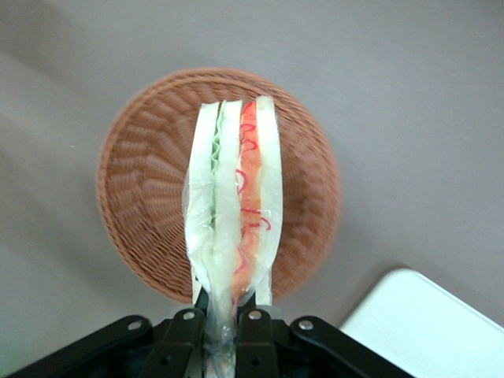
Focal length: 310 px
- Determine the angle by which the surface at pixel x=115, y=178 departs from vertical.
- 30°
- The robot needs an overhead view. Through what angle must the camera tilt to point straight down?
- 13°
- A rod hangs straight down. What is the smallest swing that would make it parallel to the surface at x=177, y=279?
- 37°
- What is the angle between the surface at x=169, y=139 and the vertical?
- 84°
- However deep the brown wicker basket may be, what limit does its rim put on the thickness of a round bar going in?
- 0.27 m
